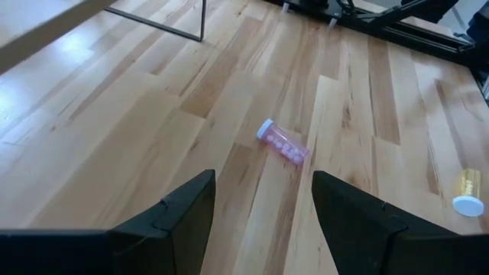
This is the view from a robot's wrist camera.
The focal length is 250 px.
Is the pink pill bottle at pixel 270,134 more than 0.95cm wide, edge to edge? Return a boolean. true
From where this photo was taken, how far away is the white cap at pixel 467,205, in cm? It's about 28.6cm away.
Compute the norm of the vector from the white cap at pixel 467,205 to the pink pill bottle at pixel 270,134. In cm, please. approx 24.4cm
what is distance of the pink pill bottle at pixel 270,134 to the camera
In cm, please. Its depth is about 30.0cm.
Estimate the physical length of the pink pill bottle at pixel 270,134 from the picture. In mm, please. About 65mm.
